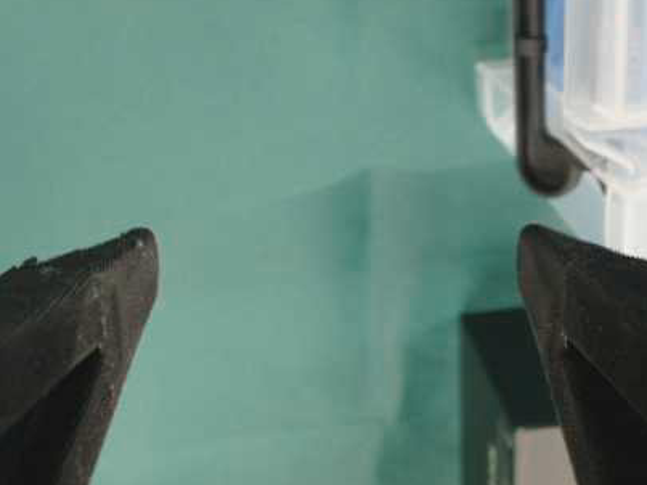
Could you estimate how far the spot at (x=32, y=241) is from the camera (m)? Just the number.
0.403
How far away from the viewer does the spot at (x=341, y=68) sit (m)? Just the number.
0.391
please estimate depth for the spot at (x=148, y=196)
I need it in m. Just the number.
0.401
